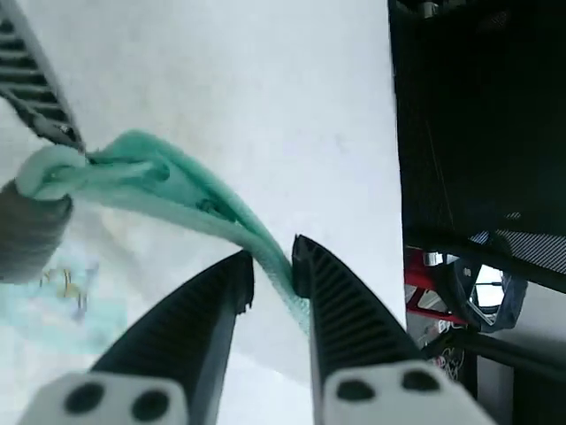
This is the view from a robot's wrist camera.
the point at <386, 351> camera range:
83 mm
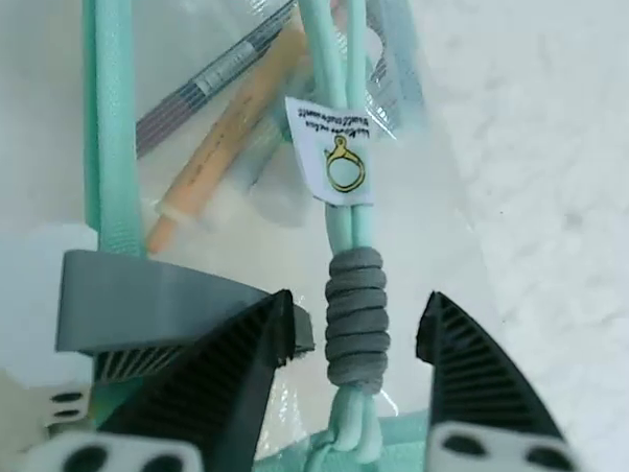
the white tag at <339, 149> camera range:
141 mm
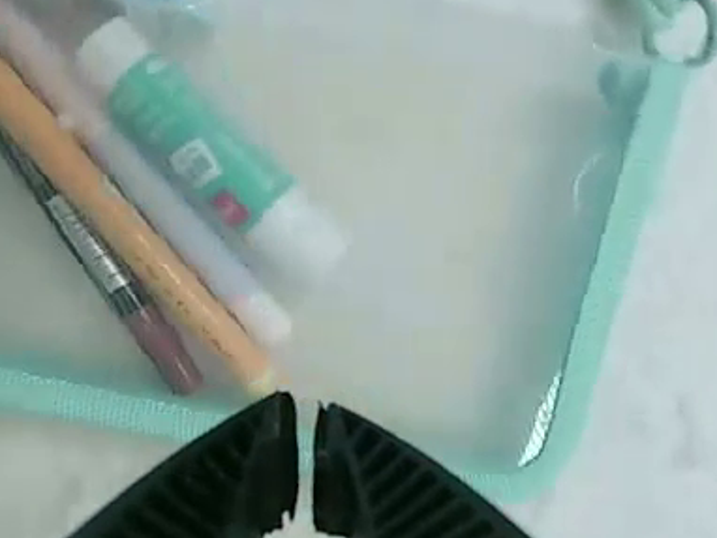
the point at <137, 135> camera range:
251 mm
